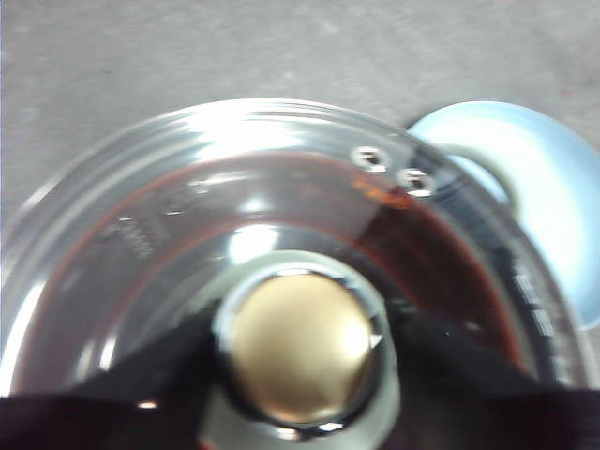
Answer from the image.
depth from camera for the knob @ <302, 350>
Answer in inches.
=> About 4.3in.
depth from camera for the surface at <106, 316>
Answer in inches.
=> About 8.3in.
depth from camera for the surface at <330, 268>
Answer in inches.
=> About 4.9in.
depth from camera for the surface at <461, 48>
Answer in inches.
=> About 17.3in.
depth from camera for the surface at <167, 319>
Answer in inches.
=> About 9.0in.
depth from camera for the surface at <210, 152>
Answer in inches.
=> About 8.0in.
